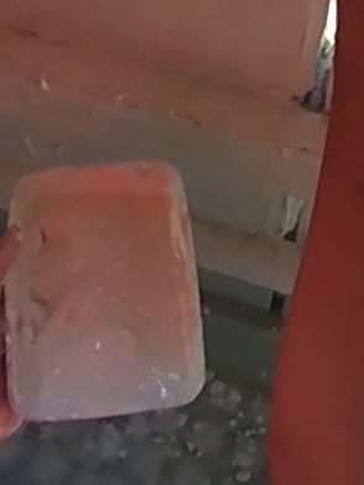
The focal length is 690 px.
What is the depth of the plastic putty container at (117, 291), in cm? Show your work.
Edge pixels: (104, 164), (104, 417)
Physical span: about 16.1 cm
Span in pixels = 417 - 164 = 253 px
Depth = focal length * physical span / span in pixels = 690 * 16.1 / 253 = 43.9 cm
